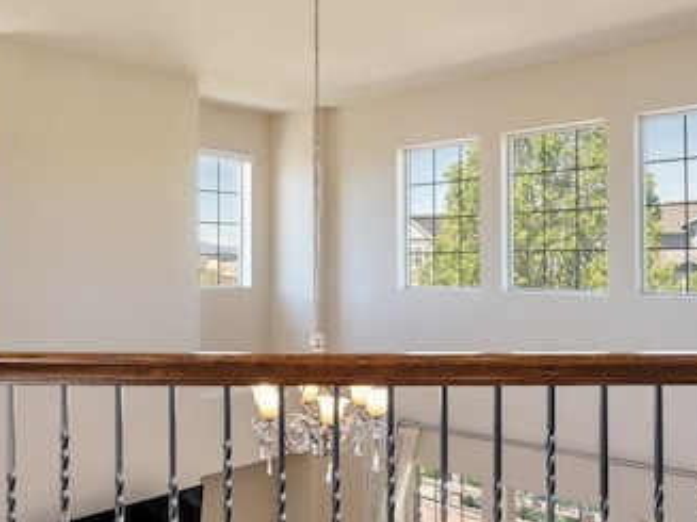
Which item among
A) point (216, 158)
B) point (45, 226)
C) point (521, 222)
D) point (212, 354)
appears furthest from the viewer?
point (216, 158)

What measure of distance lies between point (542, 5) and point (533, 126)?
1.49 metres

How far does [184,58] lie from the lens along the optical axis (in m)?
5.27

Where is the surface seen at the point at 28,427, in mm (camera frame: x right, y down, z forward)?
(-2176, 1130, 4770)

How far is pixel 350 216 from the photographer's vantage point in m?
7.04

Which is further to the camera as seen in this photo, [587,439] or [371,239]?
[371,239]

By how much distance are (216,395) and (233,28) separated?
291 centimetres

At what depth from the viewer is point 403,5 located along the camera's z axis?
4.26m

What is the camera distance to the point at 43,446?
4790 mm

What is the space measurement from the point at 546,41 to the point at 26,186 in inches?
145

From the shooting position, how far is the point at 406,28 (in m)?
4.70

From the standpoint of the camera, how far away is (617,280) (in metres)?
5.34

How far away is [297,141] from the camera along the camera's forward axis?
7284mm

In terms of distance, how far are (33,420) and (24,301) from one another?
0.81m

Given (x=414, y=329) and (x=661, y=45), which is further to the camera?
(x=414, y=329)

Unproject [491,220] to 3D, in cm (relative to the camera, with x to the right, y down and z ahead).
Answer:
(114, -33, 600)

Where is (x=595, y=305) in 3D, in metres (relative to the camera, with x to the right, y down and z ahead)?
(1.77, 0.32, 5.43)

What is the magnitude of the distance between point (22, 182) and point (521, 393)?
3931 millimetres

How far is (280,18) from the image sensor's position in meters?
4.45

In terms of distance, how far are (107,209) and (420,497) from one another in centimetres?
372

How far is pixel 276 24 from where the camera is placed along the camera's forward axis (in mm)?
4577

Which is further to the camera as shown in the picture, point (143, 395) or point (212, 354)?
point (143, 395)

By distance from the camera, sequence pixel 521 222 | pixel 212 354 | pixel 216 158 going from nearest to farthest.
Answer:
pixel 212 354 < pixel 521 222 < pixel 216 158
